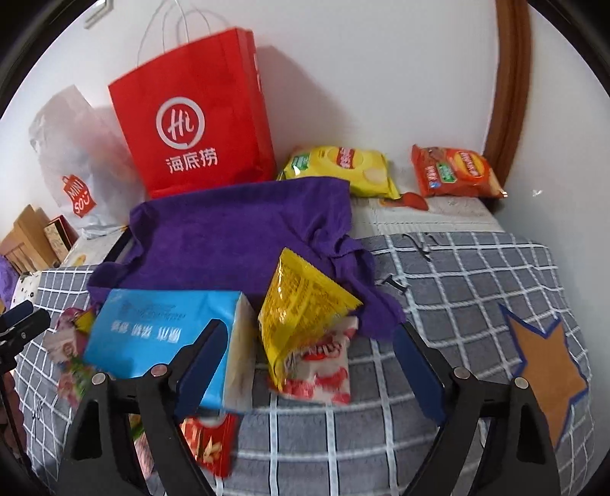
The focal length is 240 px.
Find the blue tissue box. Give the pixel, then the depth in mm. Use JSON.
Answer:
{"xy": [164, 327], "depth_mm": 141}

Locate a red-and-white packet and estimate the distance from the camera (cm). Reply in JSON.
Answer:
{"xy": [324, 366], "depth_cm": 16.0}

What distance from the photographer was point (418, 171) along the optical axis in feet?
1.205

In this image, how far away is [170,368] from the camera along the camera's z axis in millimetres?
68

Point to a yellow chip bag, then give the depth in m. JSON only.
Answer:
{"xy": [343, 168], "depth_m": 0.346}

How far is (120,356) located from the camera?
0.123 meters

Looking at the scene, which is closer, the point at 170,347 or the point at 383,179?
the point at 170,347

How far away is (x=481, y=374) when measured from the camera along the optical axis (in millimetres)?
145

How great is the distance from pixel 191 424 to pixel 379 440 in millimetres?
138

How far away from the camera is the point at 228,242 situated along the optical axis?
288 mm

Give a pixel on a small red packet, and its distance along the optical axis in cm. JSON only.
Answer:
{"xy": [209, 442], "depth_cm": 11.7}

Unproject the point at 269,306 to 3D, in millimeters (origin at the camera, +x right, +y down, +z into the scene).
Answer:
(-26, 31, 149)

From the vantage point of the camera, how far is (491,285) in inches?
8.25

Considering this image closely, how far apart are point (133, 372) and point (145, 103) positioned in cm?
34.5

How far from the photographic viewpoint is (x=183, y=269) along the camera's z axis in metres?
0.261

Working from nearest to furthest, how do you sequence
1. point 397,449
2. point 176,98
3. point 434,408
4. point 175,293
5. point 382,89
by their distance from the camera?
point 434,408
point 397,449
point 175,293
point 176,98
point 382,89

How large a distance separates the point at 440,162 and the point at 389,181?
11.9cm

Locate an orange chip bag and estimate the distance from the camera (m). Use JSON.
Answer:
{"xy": [453, 171], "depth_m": 0.341}

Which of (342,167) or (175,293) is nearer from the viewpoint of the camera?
(175,293)

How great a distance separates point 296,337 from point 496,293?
226 mm

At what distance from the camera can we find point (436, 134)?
1.218 ft

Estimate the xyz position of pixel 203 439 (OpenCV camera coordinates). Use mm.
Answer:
(-75, 127, 117)

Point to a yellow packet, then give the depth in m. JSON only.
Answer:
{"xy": [300, 305], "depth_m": 0.147}
